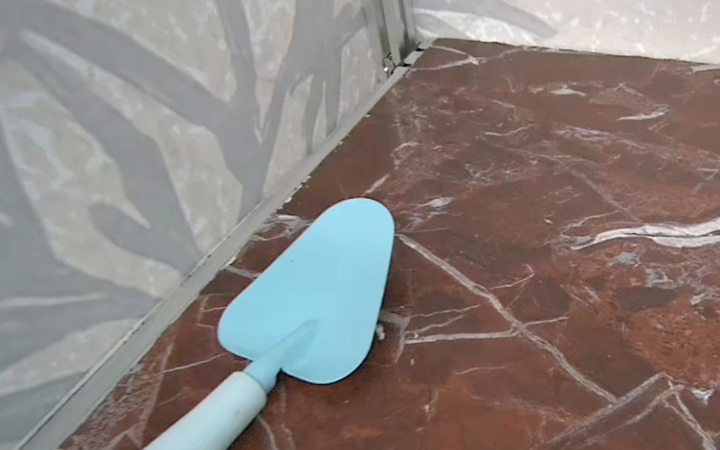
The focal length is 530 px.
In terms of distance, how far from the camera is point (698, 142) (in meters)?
0.292

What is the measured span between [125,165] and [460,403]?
9.16 inches

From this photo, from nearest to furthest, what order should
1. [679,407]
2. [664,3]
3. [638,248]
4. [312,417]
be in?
[679,407]
[312,417]
[638,248]
[664,3]

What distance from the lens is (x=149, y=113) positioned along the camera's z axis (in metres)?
0.349

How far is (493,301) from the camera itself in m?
0.239

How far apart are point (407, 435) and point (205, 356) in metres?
0.102

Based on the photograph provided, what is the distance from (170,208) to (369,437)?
21.6 cm

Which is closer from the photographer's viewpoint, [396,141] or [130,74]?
[130,74]

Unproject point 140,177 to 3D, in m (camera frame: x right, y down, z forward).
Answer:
(-0.119, -0.023, 0.349)

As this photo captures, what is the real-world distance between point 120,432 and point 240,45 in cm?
24.8

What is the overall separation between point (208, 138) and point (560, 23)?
0.954 feet

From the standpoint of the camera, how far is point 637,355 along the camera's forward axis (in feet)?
0.650

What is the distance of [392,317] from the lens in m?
0.246

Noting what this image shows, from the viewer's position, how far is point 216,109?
1.273ft

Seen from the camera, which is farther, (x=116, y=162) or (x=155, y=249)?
(x=155, y=249)

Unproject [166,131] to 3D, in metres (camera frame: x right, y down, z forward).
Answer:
(-0.108, -0.049, 0.360)

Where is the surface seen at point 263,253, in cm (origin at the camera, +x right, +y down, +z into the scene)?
(-4.7, 1.6, 30.2)

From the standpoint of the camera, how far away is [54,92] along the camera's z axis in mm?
308

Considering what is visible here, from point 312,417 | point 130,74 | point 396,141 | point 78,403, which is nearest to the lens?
point 312,417

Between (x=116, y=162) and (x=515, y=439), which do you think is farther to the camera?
(x=116, y=162)

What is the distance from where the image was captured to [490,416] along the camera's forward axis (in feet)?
0.644

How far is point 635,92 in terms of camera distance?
34.7 centimetres

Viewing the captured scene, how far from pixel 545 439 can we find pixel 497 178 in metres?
0.162
